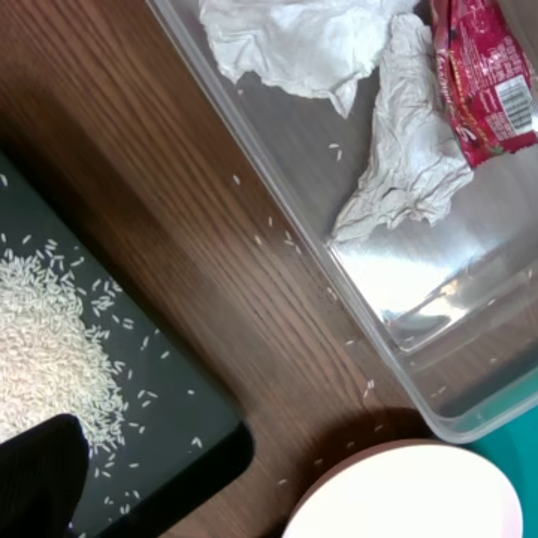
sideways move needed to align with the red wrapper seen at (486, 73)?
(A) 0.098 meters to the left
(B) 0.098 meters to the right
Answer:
B
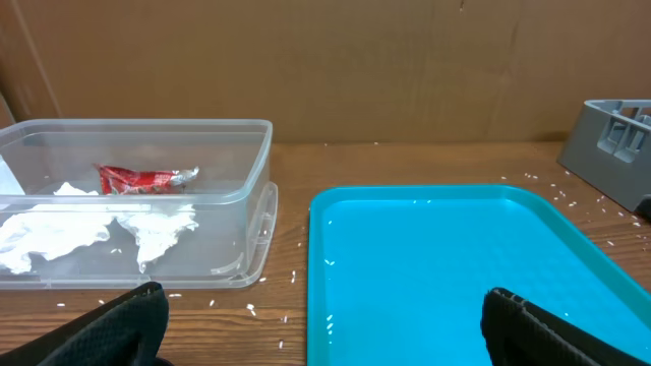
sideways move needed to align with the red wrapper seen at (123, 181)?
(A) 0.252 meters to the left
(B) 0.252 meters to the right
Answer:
A
